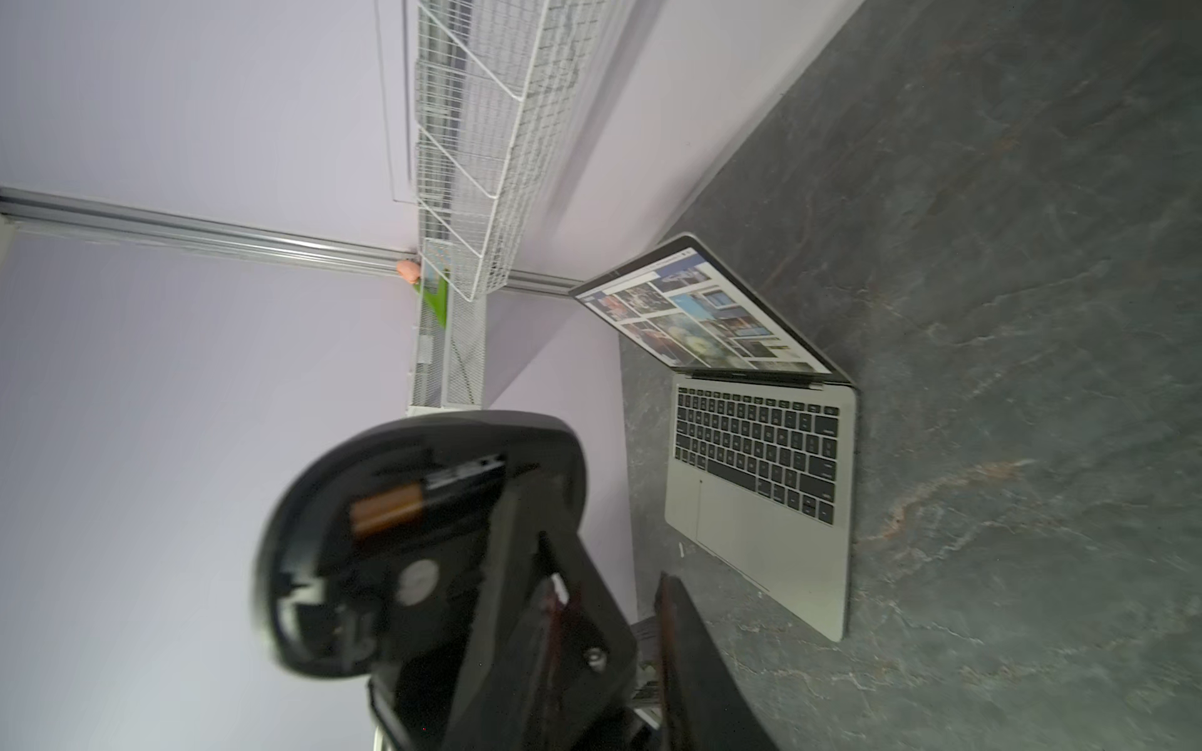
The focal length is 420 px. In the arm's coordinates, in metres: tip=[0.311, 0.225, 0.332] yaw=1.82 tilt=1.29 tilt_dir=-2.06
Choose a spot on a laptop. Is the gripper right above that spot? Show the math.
Laptop: at (761, 442)
Where the gripper would land: right of the image
Error right in the image: about -0.286 m
Error up in the image: about 0.064 m
Image right, in the arm's axes = (cos(yaw), sin(yaw)) = (cos(1.82), sin(1.82)) = (-0.247, 0.969)
Image up, in the arm's axes = (-sin(yaw), cos(yaw)) = (-0.969, -0.247)
Move = error right * image right + error up * image up = -0.286 * (-0.247, 0.969) + 0.064 * (-0.969, -0.247) = (0.009, -0.293) m
New position = tip + move = (0.311, 0.225) + (0.009, -0.293) = (0.320, -0.068) m
Distance to move = sqrt(0.009^2 + (-0.293)^2) = 0.293 m
Lined up (within 0.02 m)? 0.293 >= 0.02, so no
